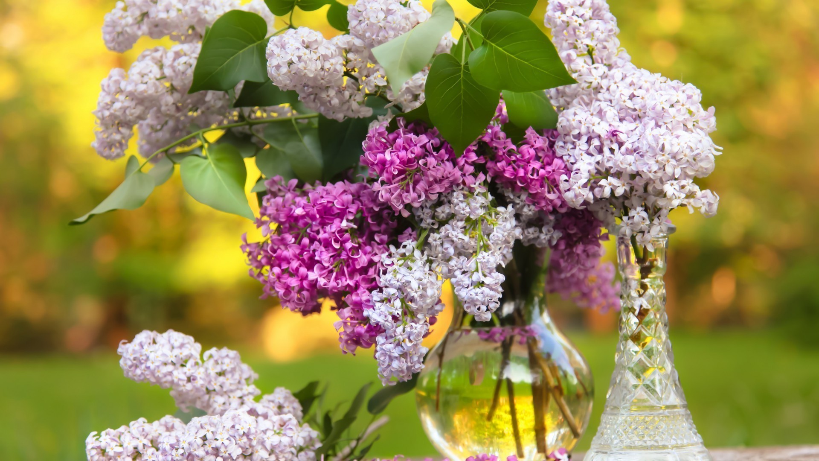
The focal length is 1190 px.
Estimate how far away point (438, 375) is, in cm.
97.9
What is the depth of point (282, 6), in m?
0.911
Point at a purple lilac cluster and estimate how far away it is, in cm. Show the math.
Location: (323, 250)
Edge pixels: (291, 179), (366, 345)
Size in pixels = sqrt((366 - 291)^2 + (345 - 179)^2) = 182 px
Actual size ≈ 13.5 cm
Distance = focal length * actual size / size in pixels = 1190 * 13.5 / 182 = 88.3 cm
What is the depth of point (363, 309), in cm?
85.6
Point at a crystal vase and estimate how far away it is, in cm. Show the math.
Location: (645, 372)
Edge pixels: (641, 245), (646, 460)
Size in pixels = sqrt((646 - 641)^2 + (460 - 245)^2) = 215 px
Actual size ≈ 16.0 cm
Distance = focal length * actual size / size in pixels = 1190 * 16.0 / 215 = 88.6 cm
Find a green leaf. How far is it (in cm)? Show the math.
Location: (516, 56)
Edge pixels: (481, 31), (576, 82)
Size in pixels = sqrt((576 - 481)^2 + (82 - 31)^2) = 108 px
Actual size ≈ 7.6 cm
Distance = focal length * actual size / size in pixels = 1190 * 7.6 / 108 = 83.7 cm
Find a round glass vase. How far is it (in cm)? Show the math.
Location: (506, 380)
Edge pixels: (445, 456), (553, 323)
Size in pixels = sqrt((553 - 445)^2 + (456 - 323)^2) = 171 px
Actual size ≈ 13.9 cm
Distance = focal length * actual size / size in pixels = 1190 * 13.9 / 171 = 96.7 cm
